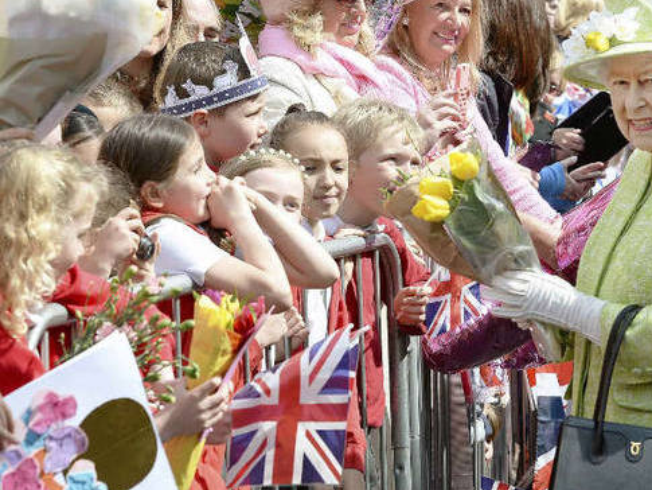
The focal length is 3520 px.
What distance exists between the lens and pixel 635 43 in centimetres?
878

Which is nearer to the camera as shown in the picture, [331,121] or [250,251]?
[250,251]

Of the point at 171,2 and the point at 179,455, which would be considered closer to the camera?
the point at 179,455

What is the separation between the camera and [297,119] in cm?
1120

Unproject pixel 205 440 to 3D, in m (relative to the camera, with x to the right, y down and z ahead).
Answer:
(-0.28, 0.46, 8.23)

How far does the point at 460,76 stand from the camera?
14389 mm

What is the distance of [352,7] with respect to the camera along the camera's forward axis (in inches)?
523

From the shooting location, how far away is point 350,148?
11624 millimetres

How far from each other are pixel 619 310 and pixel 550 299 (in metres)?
0.27

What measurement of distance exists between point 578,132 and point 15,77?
204 inches

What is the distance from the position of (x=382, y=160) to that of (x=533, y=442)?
4.46 meters

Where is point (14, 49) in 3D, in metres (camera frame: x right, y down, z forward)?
(-0.73, -0.46, 8.20)

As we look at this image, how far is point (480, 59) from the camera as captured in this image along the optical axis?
1544cm

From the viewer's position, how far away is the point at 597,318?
28.0 feet

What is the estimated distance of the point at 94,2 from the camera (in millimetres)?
8145

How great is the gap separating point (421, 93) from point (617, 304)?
564 cm

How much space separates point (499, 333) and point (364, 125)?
4.92ft

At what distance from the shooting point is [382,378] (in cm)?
1113

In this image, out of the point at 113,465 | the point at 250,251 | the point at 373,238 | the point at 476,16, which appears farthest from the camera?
the point at 476,16

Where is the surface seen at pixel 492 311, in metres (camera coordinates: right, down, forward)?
(0.43, 0.17, 9.10)

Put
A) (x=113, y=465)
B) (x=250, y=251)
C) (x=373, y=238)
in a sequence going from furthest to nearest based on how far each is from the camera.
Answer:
(x=373, y=238), (x=250, y=251), (x=113, y=465)

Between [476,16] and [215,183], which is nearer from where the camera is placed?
[215,183]

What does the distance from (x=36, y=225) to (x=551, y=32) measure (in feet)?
31.1
